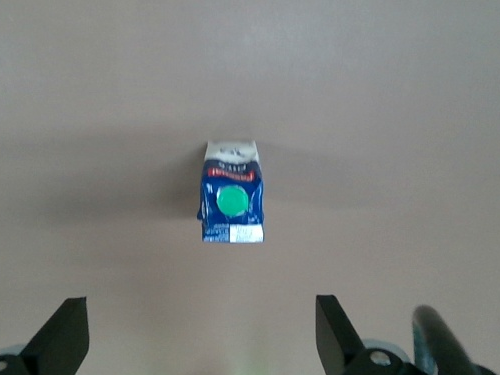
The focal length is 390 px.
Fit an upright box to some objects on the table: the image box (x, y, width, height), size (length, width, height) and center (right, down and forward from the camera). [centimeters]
1. blue milk carton: [197, 141, 67, 102], [8.7, 7.2, 20.6], [-2.6, -0.7, 51.8] cm

